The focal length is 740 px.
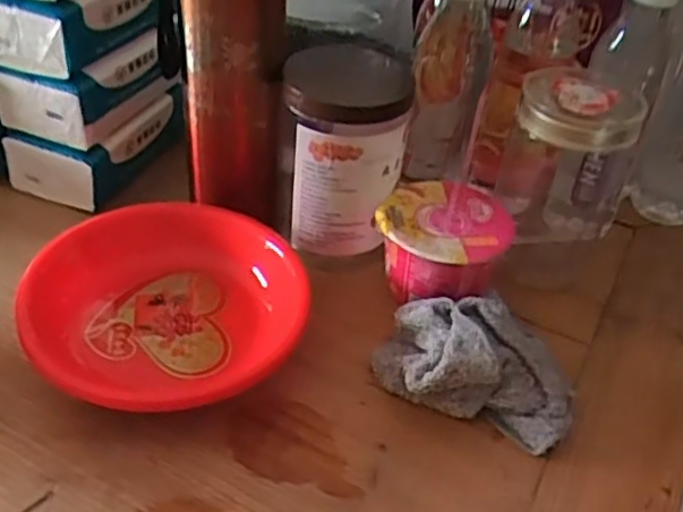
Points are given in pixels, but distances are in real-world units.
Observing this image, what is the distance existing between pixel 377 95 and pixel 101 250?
0.800 feet

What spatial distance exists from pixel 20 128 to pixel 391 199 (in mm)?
310

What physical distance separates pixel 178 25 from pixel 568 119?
0.281 m

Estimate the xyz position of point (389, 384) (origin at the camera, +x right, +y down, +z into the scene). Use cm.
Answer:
(3.2, 8.8, 50.8)

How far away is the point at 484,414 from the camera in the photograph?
494mm

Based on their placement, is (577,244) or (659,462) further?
(577,244)

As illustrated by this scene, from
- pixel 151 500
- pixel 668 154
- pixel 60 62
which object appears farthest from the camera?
pixel 668 154

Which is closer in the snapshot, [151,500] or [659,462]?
[151,500]

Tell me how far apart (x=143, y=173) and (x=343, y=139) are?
282mm

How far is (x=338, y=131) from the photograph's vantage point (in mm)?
518

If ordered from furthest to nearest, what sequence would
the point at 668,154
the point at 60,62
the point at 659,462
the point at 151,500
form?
1. the point at 668,154
2. the point at 60,62
3. the point at 659,462
4. the point at 151,500

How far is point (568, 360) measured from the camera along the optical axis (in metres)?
0.559

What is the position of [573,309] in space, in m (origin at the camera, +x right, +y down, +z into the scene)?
(0.182, 0.042, 0.589)

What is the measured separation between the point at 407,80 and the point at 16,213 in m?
0.345

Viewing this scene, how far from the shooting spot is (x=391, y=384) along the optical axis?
0.507 meters

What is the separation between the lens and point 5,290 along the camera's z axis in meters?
0.545

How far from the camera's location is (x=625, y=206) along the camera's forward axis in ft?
2.300

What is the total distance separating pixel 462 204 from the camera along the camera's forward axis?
0.571 metres

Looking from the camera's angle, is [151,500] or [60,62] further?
[60,62]

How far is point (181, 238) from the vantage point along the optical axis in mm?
557

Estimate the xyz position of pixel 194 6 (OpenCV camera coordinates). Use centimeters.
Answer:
(-10.2, -17.2, 50.9)

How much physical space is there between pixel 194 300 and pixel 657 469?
1.087 ft

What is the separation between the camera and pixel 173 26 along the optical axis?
52.5 cm
